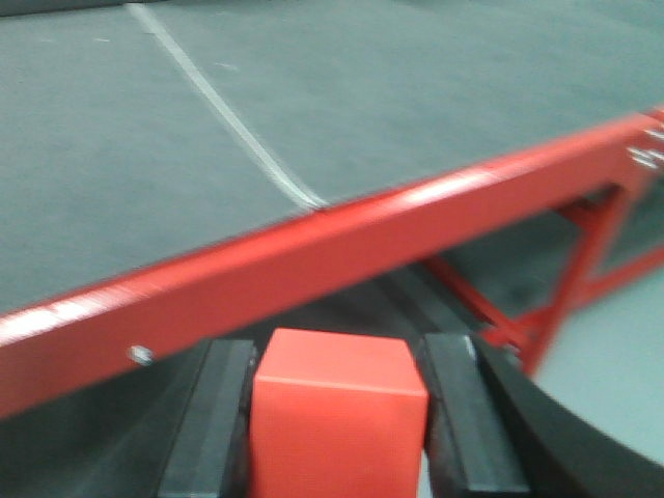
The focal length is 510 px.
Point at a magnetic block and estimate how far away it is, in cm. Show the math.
Location: (339, 399)
Edge pixels: (251, 413), (425, 413)
Apparent size = 425 − 251 = 174 px
Actual size ≈ 3.2 cm
Distance = focal length × actual size ÷ apparent size = 510 × 3.2 ÷ 174 = 9.4 cm
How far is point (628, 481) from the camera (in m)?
0.062
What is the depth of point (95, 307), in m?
0.467
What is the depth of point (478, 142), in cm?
73.7
